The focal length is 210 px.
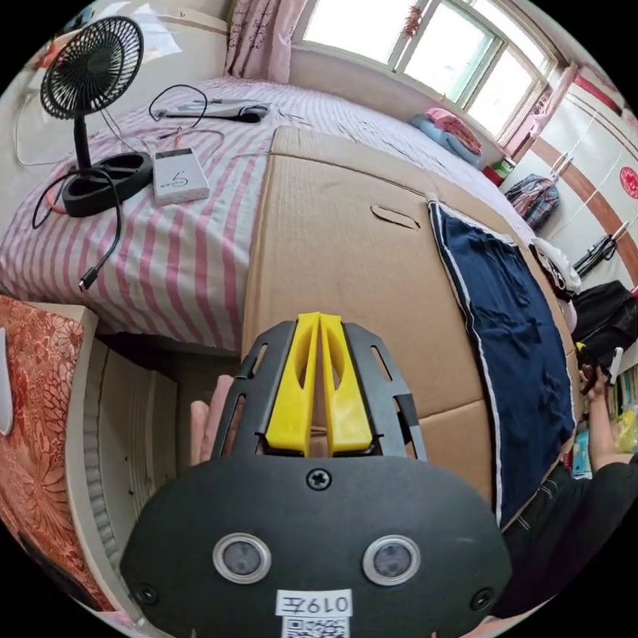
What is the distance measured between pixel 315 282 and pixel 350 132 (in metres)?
0.892

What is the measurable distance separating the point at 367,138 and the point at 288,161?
0.648 m

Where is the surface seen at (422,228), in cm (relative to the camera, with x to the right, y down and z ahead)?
(22.2, -19.2, 40.1)

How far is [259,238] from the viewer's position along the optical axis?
271mm

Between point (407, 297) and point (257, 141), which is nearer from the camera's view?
point (407, 297)

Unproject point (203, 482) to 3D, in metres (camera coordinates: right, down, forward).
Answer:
(-0.031, 0.045, 0.042)

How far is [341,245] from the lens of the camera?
11.75 inches

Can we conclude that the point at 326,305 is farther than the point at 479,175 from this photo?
No

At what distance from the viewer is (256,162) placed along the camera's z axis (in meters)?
0.371

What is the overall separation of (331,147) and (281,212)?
0.378 m

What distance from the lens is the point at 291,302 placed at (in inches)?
9.21

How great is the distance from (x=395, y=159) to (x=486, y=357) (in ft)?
2.267

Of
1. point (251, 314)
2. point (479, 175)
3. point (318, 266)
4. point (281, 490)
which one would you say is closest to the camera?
point (281, 490)

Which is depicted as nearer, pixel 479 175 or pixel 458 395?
pixel 458 395

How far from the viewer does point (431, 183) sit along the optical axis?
23.11 inches

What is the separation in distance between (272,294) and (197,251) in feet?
0.404

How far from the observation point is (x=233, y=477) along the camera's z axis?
4.5cm

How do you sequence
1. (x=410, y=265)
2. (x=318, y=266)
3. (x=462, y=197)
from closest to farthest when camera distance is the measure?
(x=318, y=266) → (x=410, y=265) → (x=462, y=197)

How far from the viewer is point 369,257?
0.303m

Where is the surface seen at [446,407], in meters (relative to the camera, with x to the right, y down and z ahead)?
(0.161, 0.111, 0.228)

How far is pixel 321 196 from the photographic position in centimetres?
34.5

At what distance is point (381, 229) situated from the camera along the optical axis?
34.9 centimetres

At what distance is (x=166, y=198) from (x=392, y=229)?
1.262 ft
